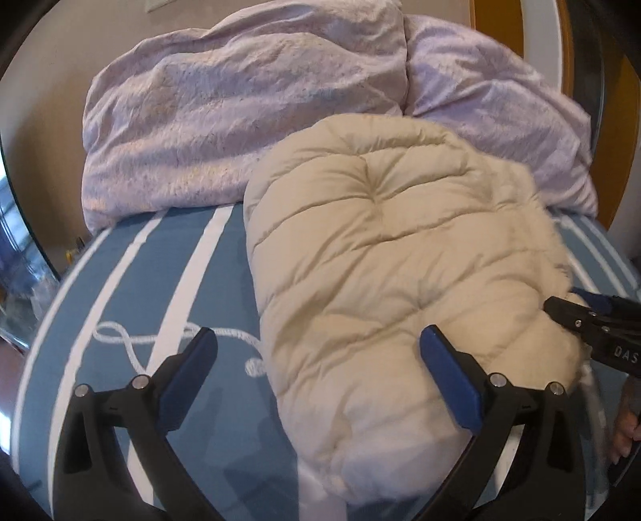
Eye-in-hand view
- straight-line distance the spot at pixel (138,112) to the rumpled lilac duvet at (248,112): 0.196 metres
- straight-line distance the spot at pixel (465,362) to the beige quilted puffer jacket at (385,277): 0.058 metres
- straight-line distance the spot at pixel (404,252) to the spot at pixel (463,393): 0.082 metres
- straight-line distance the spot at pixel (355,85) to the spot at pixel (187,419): 0.409 metres
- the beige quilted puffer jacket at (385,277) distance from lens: 0.119 metres
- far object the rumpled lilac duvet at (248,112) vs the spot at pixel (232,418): the rumpled lilac duvet at (248,112)
